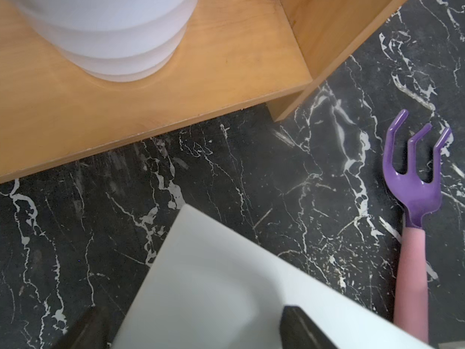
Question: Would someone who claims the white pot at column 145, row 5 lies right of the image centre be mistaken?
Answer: yes

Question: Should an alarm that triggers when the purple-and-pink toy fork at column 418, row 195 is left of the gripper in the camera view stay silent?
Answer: yes

